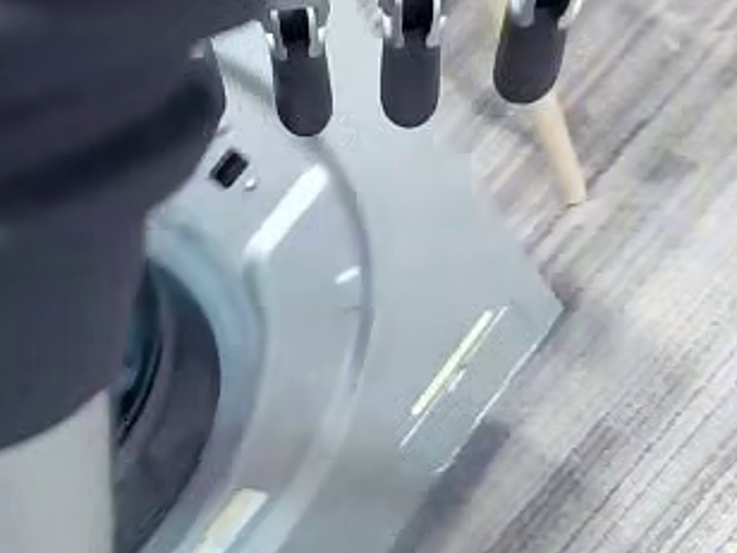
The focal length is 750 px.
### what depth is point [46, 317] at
6.3 centimeters

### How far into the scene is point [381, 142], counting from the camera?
36.7 centimeters

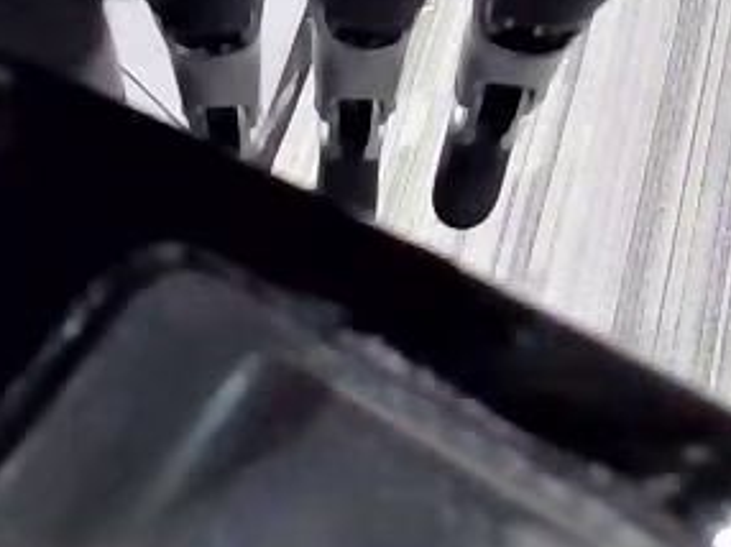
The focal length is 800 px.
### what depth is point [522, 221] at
70.3 centimeters

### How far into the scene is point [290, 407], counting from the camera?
8.3 centimeters

